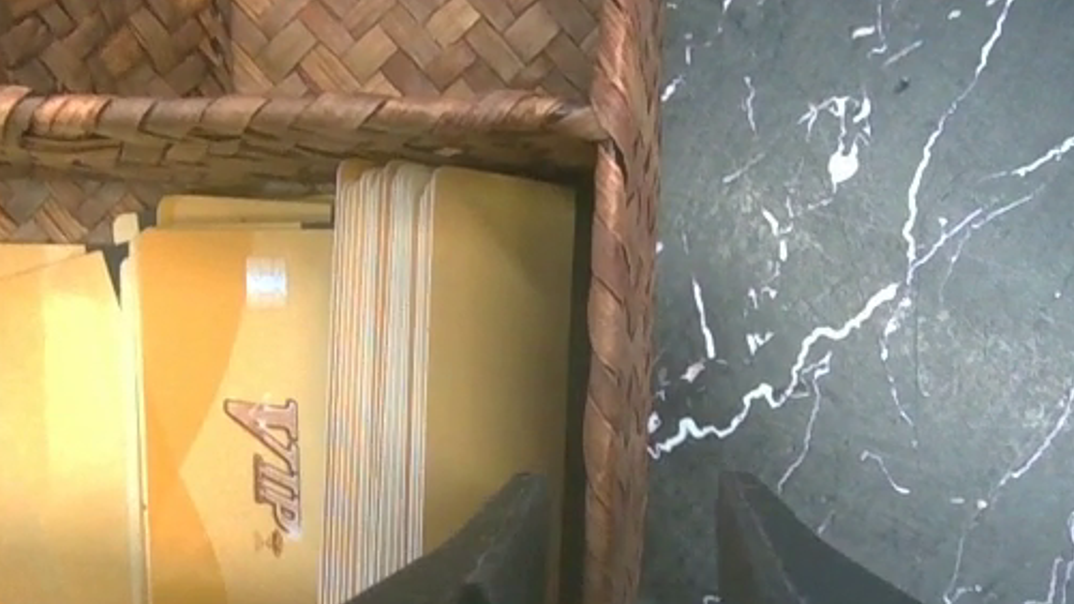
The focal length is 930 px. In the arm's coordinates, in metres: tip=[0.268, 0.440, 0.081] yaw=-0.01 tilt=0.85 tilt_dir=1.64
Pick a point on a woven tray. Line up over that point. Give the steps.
Woven tray: pixel (138, 20)
Spot straight below the gripper: (593, 481)
Offset right in the image ≈ -0.085 m
Offset up in the image ≈ 0.082 m
Image right, in the arm's axes = (cos(yaw), sin(yaw)) = (cos(-0.01), sin(-0.01)) = (1.000, -0.010)
Image up, in the arm's axes = (-sin(yaw), cos(yaw)) = (0.010, 1.000)
Move = offset right × image right + offset up × image up = -0.085 × (1.000, -0.010) + 0.082 × (0.010, 1.000) = (-0.084, 0.083) m
Goal = tip + move = (0.268, 0.440) + (-0.084, 0.083) = (0.184, 0.523) m
Distance to move = √((-0.084)² + 0.083²) = 0.118 m
Already lined up (within 0.02 m)? 0.118 ≥ 0.02, so no
